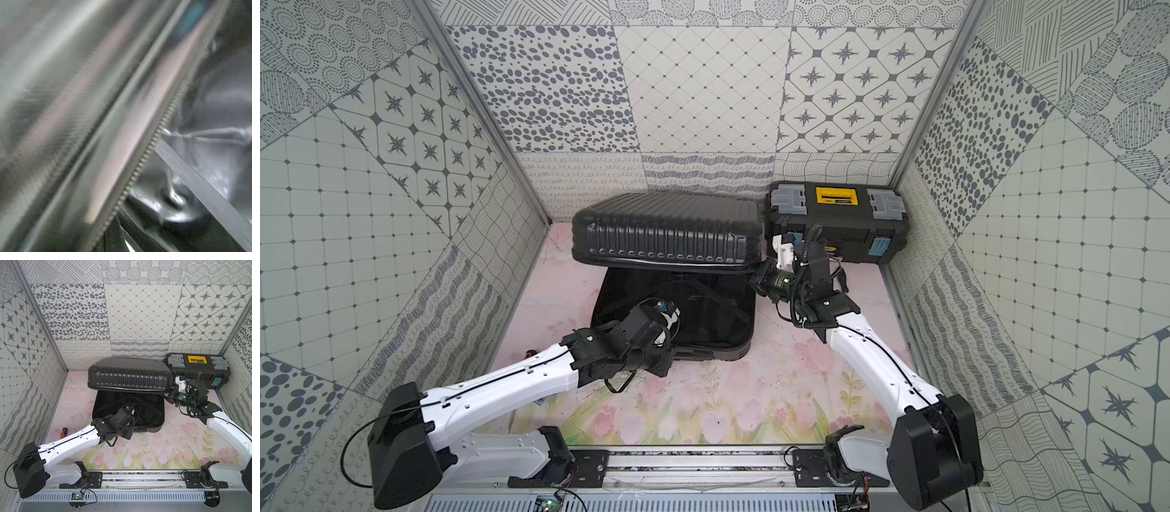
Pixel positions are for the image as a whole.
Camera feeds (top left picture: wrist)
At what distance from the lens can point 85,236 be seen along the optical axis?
62mm

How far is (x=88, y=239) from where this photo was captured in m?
0.060

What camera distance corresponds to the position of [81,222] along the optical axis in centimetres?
8.2

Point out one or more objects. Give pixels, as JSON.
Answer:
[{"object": "zippers", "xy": [148, 150]}]

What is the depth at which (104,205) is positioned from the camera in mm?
85

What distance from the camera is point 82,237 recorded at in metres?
0.080

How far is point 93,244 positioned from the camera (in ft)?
0.193
